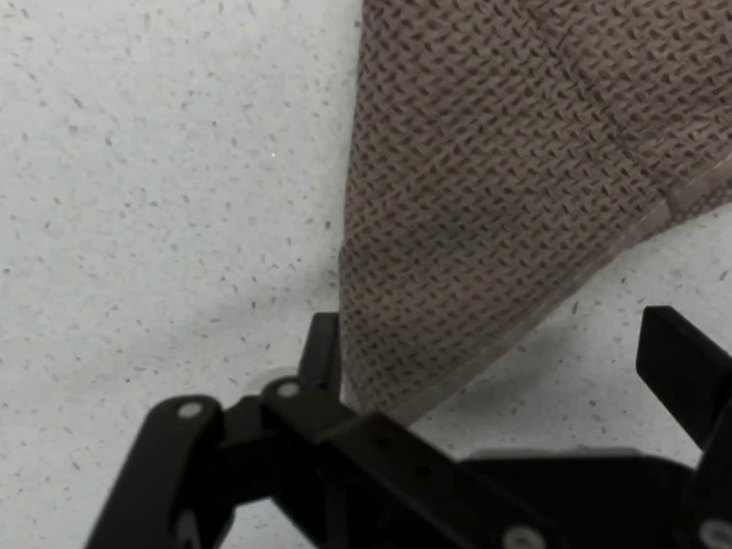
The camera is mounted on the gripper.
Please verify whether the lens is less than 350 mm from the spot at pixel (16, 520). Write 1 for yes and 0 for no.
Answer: 1
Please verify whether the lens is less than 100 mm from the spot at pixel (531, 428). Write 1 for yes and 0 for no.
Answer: 0
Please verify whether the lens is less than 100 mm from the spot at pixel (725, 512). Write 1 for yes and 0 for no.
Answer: 1
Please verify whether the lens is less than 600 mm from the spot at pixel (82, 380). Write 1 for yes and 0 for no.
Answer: 1
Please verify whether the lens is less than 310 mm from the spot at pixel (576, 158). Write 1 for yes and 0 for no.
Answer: 1
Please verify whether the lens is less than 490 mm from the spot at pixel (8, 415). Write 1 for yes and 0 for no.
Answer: 1
